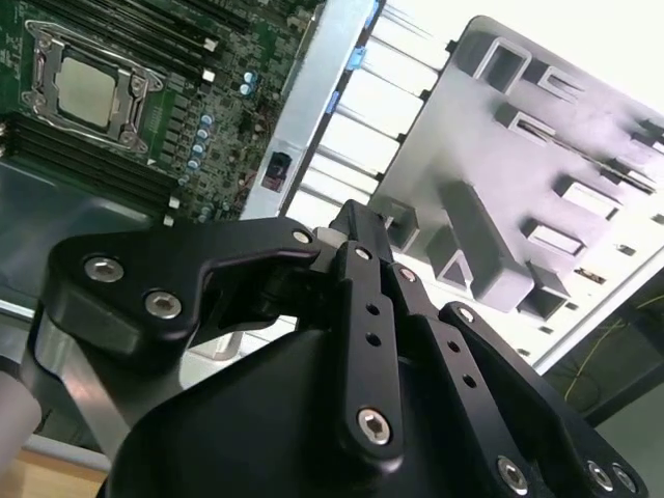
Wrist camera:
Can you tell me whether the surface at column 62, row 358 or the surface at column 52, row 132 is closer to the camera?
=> The surface at column 62, row 358
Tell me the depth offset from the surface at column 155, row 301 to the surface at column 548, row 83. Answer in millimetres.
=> About 224 millimeters
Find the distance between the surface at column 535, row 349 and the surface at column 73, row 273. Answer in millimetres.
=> About 511 millimeters
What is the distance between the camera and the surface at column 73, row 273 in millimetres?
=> About 70 millimeters
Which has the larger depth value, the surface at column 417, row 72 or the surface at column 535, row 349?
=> The surface at column 535, row 349
